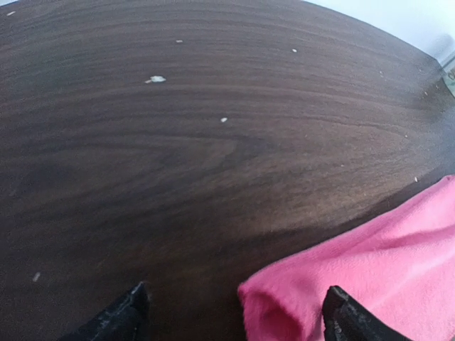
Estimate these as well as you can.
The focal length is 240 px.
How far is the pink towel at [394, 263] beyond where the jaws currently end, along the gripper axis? 2.9 centimetres.
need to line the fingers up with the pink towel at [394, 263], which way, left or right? Right.
